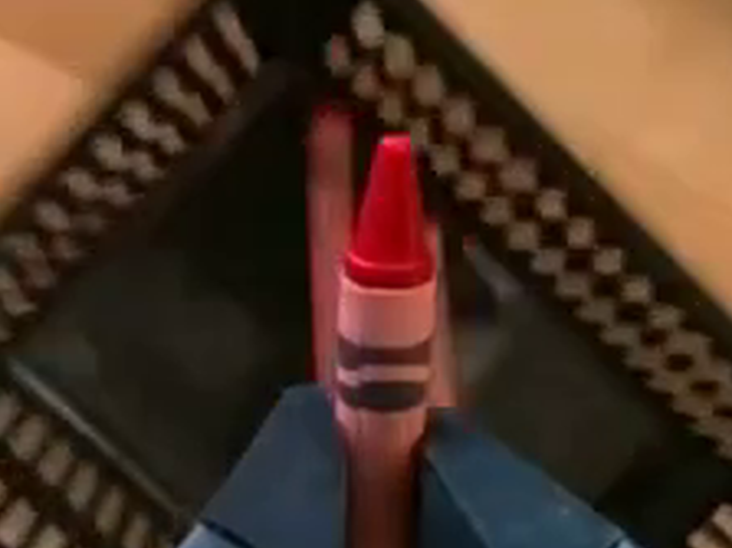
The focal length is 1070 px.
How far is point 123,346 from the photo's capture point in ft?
0.696

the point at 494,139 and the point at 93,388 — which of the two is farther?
the point at 93,388

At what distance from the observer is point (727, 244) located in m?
0.229

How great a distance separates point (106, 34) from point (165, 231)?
0.040 meters

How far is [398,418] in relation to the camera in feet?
0.310

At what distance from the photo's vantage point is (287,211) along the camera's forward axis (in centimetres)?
21.2

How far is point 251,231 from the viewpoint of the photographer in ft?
0.694

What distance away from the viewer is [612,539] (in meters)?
0.077

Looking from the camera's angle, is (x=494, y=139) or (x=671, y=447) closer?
(x=494, y=139)

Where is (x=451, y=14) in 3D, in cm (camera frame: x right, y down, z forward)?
(1.7, -5.2, 21.5)

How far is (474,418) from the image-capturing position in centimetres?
22.3

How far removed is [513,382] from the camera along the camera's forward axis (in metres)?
0.222

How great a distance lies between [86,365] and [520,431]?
3.54 inches

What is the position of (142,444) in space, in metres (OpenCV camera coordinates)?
(-0.046, 0.035, 0.216)

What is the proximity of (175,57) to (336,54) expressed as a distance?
4.5cm

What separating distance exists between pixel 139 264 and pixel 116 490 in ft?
0.148

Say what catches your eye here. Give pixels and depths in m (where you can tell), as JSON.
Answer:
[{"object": "dark mesh basket", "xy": [83, 346]}, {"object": "red wax crayon", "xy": [375, 411], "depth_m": 0.094}]
